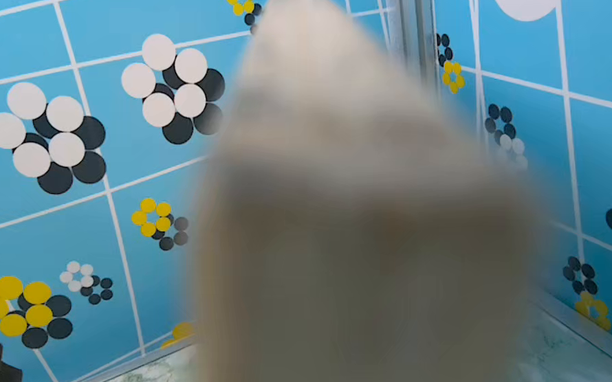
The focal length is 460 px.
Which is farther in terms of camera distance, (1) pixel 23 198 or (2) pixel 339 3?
(2) pixel 339 3

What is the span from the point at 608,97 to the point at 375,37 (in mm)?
252

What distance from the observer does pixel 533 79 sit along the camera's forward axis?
0.45 metres

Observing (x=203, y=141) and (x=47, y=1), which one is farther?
(x=203, y=141)

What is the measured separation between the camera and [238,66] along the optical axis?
511 millimetres

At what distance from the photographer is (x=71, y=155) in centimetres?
46.6

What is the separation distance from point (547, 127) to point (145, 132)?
1.309 feet

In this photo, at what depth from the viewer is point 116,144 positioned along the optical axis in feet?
1.57

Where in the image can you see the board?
(359, 290)

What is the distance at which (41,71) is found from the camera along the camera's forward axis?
43.2cm

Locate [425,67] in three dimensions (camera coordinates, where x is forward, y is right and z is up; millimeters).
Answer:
(566, 140, 137)

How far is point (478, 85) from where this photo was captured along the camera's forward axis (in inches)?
20.25

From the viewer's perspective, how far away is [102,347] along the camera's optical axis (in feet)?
1.79

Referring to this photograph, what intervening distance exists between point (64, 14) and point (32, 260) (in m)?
0.25

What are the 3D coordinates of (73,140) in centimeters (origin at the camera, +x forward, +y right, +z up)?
(46.2, -24.3, 4.9)

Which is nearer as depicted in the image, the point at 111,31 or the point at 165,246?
the point at 111,31

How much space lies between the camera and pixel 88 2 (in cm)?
43.1

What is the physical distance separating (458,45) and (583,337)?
0.985 feet
